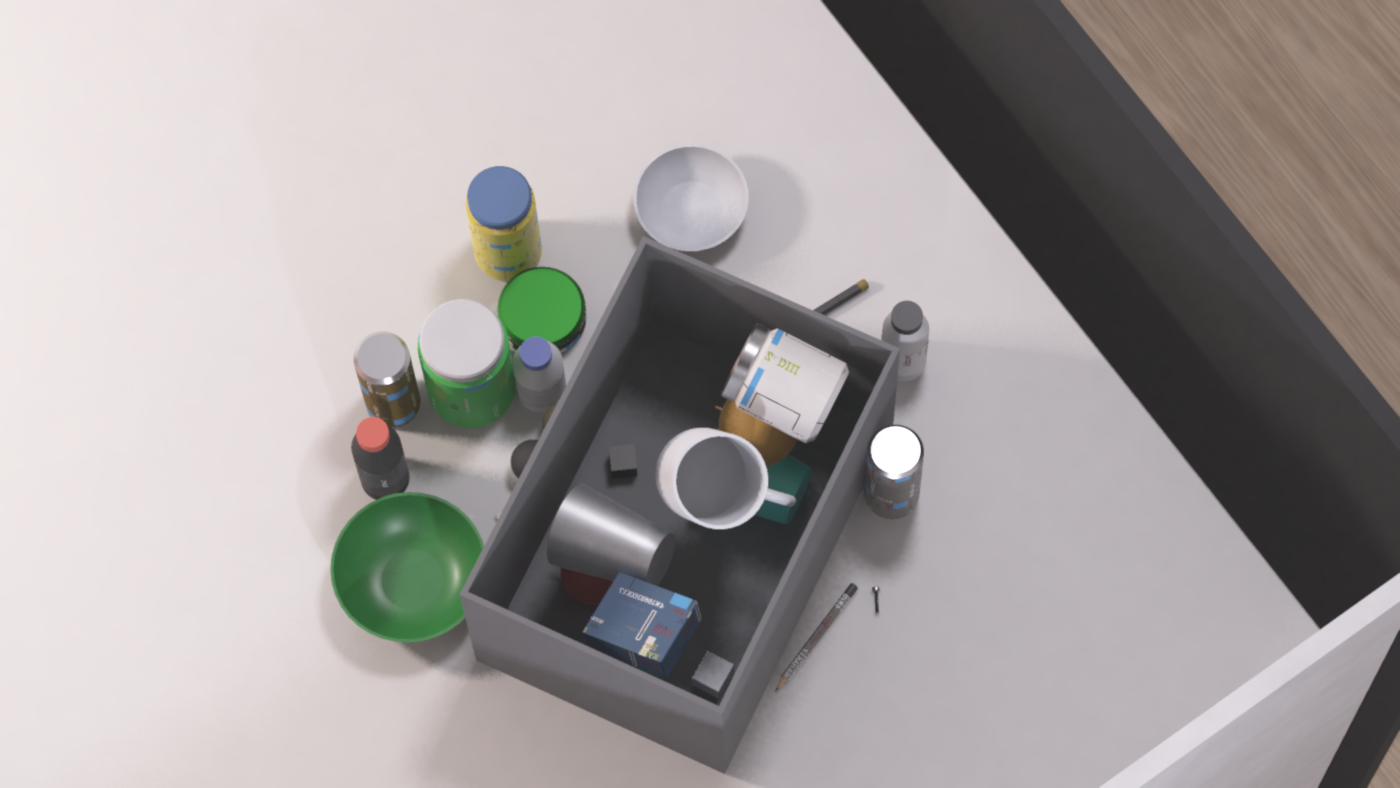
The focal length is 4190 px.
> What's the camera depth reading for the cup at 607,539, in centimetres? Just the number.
384
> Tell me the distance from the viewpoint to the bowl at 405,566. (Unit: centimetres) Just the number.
398
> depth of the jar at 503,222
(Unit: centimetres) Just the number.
394
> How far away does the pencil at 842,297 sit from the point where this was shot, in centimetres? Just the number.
406
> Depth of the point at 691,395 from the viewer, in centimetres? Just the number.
404
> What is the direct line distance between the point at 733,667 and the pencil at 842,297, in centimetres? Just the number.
39
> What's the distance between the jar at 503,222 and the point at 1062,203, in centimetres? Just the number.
63
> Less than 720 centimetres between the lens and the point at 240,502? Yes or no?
yes
